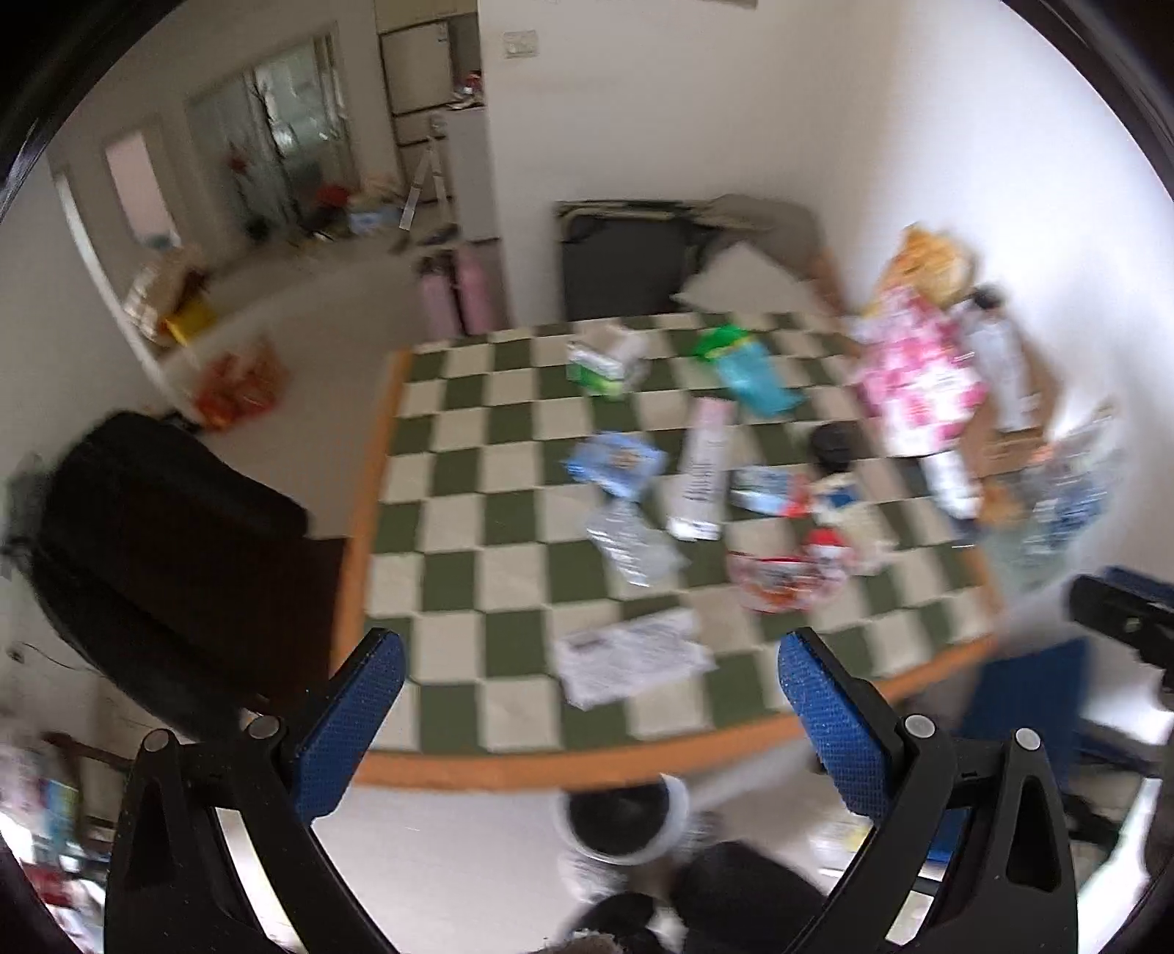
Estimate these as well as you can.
Query: Hooking the pink bag at x=918, y=375 and towing it leftward across the picture would take it which way, away from the centre or toward the centre?
[A] toward the centre
[B] away from the centre
Result: A
Query: Imagine walking toward the camera from a point far beyond both objects along its line of sight. Which would you reach first, the dark liner or the blue packet at x=617, y=459?
[A] the dark liner
[B] the blue packet
Result: A
Query: In a NumPy image array indexed as img[row, col] with row 0 at the top, is the row index of the white printed wrapper smaller than that of the long white tube?
[A] no
[B] yes
Result: A
Query: To move the pink bag at x=918, y=375 toward the middle of the image, do I slide it left or right?
[A] left
[B] right
Result: A
Query: Dragging both straight at the camera, does the blue packet at x=617, y=459 reach it before the dark liner?
[A] yes
[B] no
Result: A
